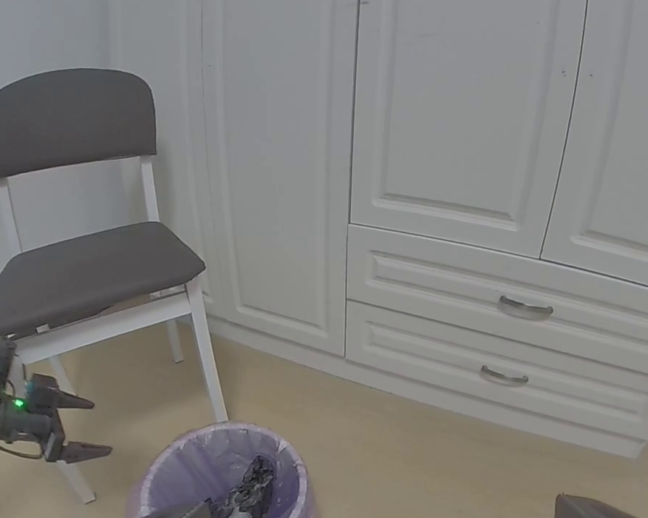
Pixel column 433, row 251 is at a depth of 0.744 meters.
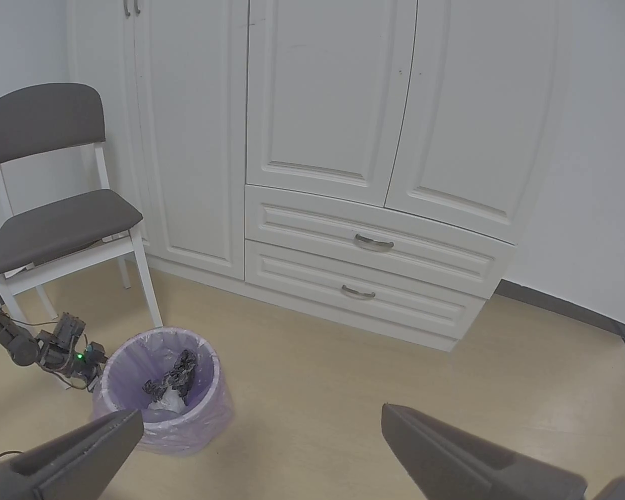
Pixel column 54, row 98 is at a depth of 0.466 meters.
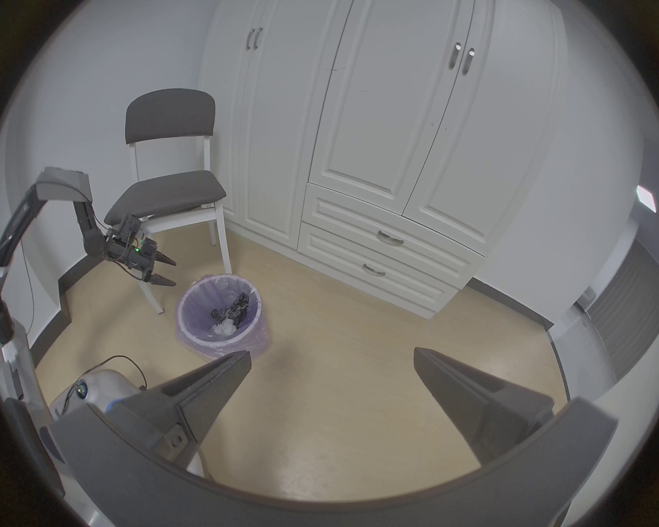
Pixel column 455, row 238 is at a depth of 0.596 meters.
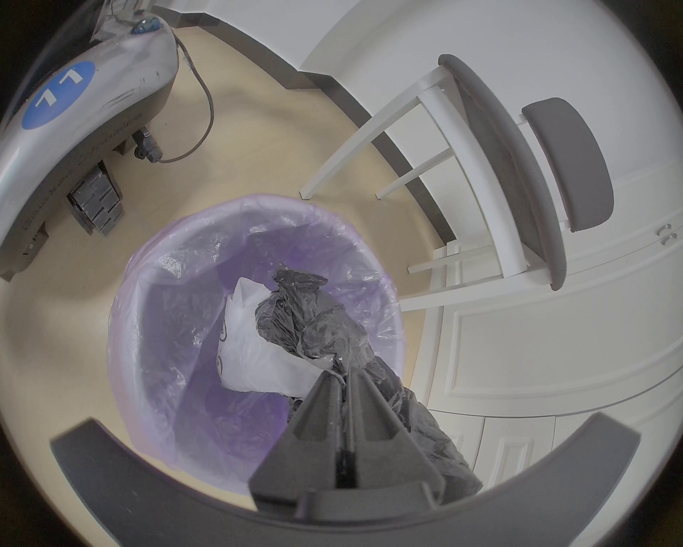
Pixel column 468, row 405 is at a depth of 0.377 meters.
